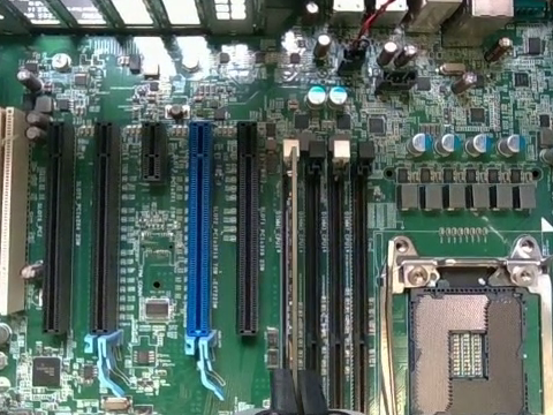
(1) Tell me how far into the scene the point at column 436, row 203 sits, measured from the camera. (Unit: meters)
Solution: 0.199 meters or so.
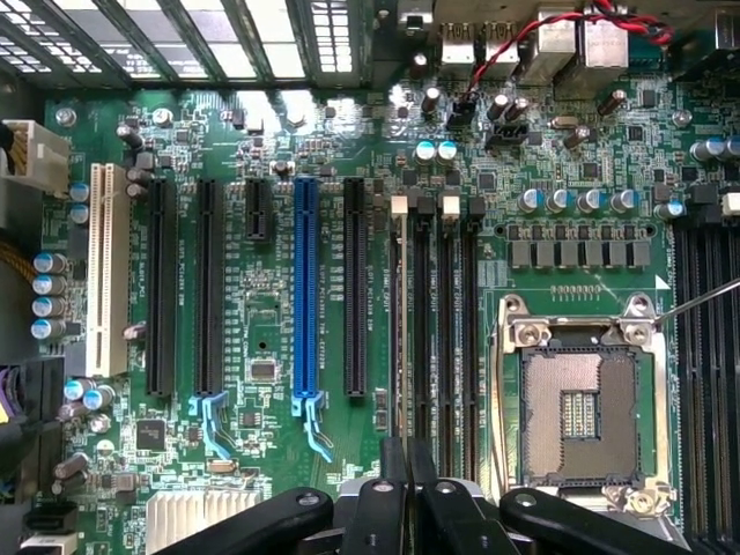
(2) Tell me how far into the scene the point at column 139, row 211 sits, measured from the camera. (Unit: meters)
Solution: 0.196 meters or so.
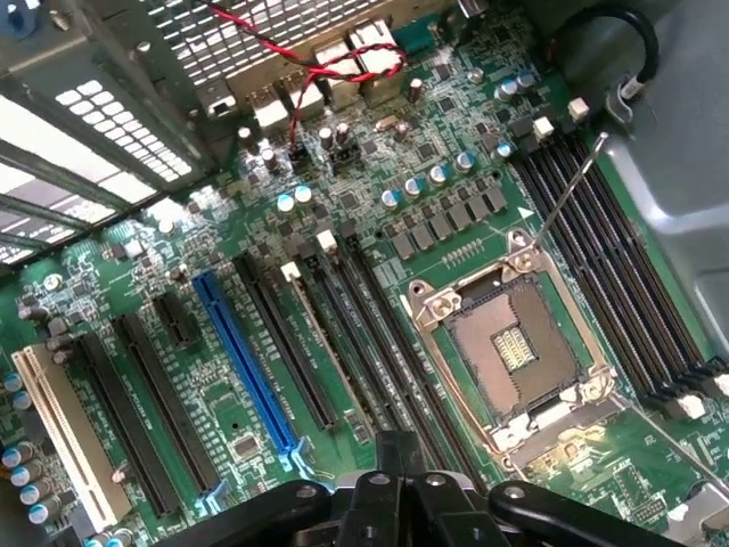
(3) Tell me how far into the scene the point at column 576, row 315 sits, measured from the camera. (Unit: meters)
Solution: 0.222 meters or so.
